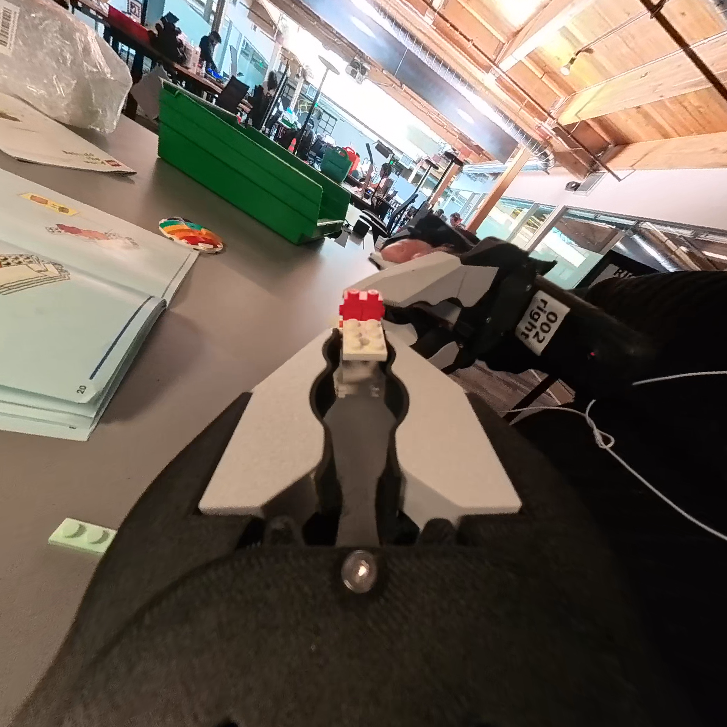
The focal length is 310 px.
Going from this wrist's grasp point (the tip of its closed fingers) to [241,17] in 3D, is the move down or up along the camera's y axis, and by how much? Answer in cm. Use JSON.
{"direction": "up", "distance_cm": 541.4}

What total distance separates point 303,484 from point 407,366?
0.182 ft

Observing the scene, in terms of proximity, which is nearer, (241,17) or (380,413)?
(380,413)

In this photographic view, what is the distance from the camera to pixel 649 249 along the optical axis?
4.261 meters

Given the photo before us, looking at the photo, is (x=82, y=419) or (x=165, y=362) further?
(x=165, y=362)

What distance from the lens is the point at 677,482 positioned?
0.199m

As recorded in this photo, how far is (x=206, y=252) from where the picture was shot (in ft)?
1.103

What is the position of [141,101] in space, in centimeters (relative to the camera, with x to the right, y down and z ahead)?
(-209.6, -247.9, 288.4)

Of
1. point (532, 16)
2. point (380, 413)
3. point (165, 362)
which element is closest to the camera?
point (165, 362)

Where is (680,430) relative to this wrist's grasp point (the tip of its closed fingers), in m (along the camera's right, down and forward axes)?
(0.221, 0.062, 0.061)

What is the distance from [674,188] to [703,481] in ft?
17.971

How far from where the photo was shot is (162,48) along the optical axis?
3064mm

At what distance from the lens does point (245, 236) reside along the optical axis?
43.5 cm

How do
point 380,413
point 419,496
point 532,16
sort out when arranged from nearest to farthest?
point 419,496
point 380,413
point 532,16

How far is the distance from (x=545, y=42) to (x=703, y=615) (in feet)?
19.554

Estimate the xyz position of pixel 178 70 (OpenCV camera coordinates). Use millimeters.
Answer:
(-1809, -2870, 2989)

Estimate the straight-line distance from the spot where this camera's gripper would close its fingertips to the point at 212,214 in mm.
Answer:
407

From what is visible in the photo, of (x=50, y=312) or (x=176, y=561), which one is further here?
(x=50, y=312)

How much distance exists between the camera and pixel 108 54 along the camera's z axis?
0.390 metres

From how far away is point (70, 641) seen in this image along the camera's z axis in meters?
0.047

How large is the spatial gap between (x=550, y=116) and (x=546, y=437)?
6319 mm

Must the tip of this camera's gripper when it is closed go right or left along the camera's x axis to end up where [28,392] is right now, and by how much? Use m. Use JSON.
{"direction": "left", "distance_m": 0.144}

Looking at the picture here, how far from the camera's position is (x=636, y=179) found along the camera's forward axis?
4.232m

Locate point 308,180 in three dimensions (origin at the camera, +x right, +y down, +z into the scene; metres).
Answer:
(-0.083, -0.274, 0.457)

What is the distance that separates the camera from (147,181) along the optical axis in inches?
15.75

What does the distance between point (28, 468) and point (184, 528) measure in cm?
11.6

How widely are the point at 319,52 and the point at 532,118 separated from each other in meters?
3.560
